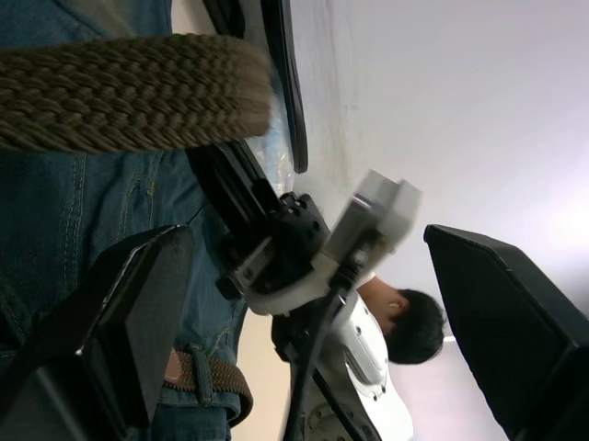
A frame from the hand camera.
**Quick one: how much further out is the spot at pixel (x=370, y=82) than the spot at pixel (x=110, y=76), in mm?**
712

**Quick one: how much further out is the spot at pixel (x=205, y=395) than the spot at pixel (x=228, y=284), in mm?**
107

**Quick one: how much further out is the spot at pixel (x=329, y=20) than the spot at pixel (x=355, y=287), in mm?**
563

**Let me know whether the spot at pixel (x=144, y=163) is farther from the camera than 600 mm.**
No.

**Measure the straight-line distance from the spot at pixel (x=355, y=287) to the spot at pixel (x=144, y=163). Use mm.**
222

